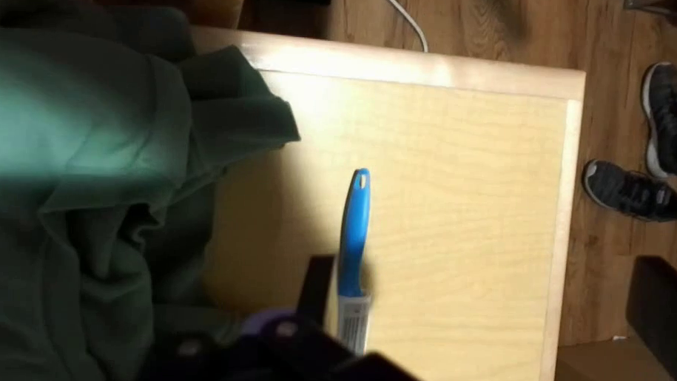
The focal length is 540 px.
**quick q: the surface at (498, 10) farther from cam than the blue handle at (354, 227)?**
Yes

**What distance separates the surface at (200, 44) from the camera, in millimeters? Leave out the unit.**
354

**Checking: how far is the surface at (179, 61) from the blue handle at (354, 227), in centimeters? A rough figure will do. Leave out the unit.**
15

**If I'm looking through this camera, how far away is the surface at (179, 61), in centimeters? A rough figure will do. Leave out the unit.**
33

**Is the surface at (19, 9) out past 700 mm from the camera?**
No

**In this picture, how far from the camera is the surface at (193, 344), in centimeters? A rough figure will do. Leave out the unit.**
11

